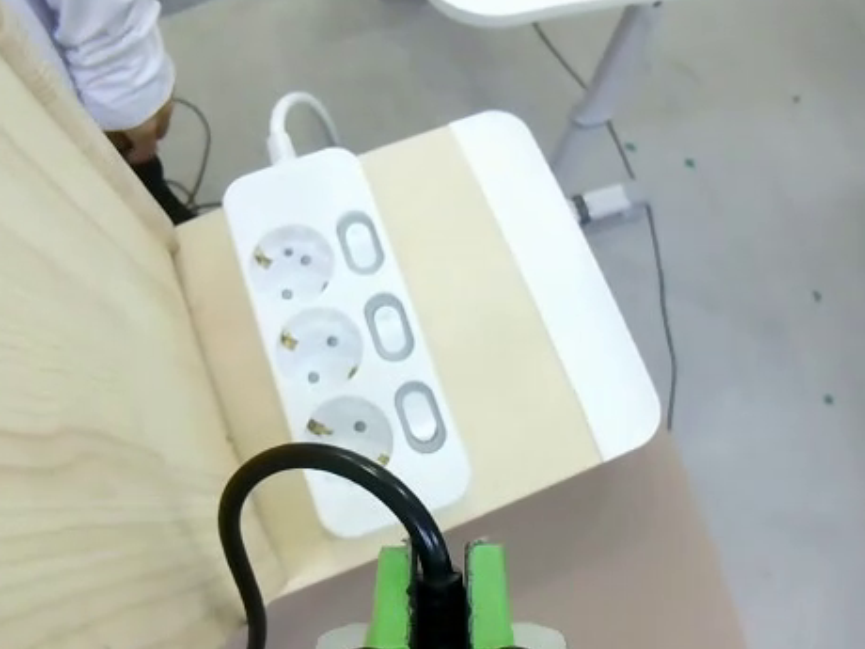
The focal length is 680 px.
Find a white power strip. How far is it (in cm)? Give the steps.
Location: (345, 347)
Endpoints: (270, 367), (414, 316)
Size in pixels = √((414 − 270)² + (367 − 316)²) = 153 px
Real size ≈ 6.7 cm
Distance = focal length × real size ÷ size in pixels = 680 × 6.7 ÷ 153 = 29.8 cm
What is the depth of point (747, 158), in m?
1.437
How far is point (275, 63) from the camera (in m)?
1.422
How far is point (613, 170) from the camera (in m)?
1.413
